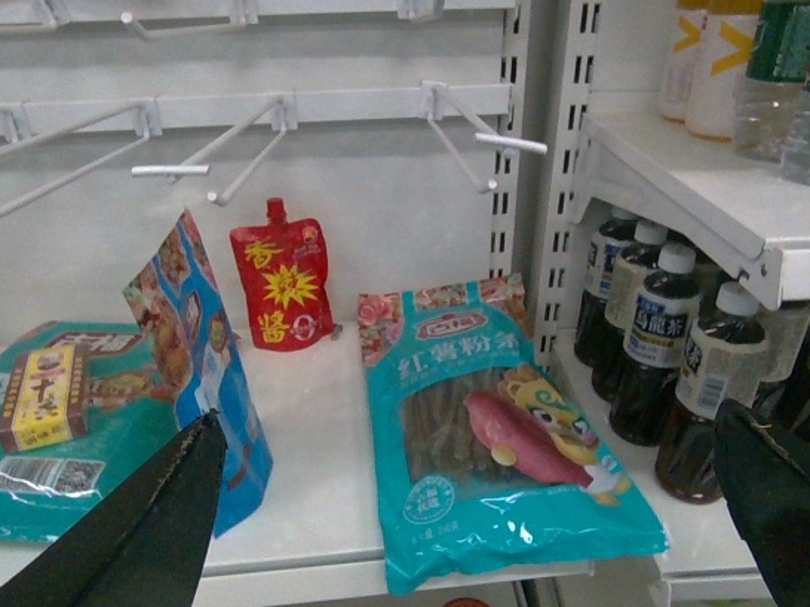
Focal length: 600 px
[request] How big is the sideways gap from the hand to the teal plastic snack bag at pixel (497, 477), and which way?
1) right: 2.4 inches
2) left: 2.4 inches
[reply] 1
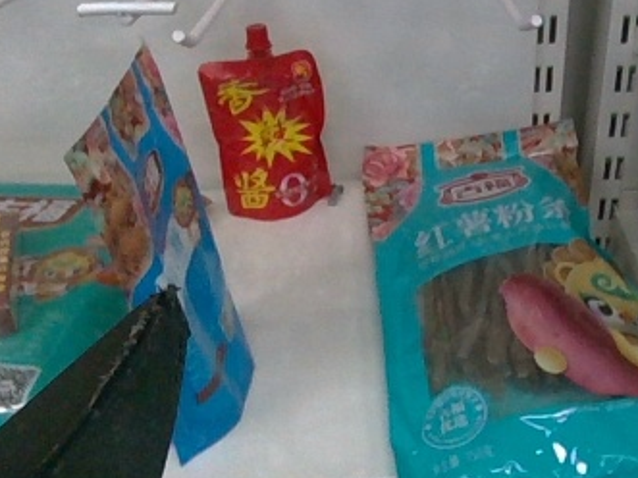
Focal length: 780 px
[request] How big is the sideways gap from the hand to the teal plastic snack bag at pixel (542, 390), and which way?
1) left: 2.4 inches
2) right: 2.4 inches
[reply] 2
